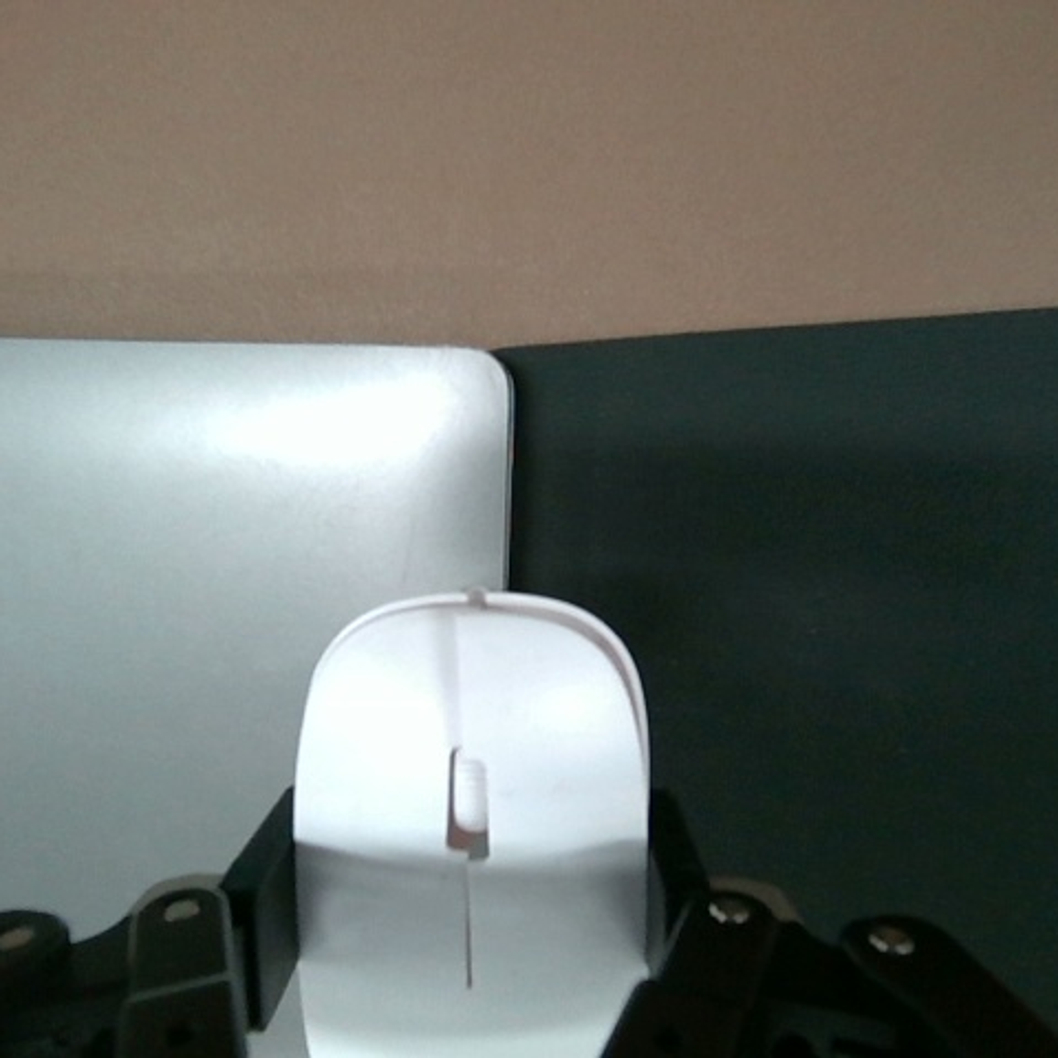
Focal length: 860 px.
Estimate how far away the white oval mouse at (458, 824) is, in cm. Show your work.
Actual size ≈ 5.3 cm
Opposite edges: (296, 824), (646, 824)
Apparent size = 646 - 296 = 350 px
Distance = focal length · actual size / apparent size = 860 · 5.3 / 350 = 13.0 cm
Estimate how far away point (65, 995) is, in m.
0.104
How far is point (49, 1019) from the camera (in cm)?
10.2
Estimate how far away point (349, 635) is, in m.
0.129
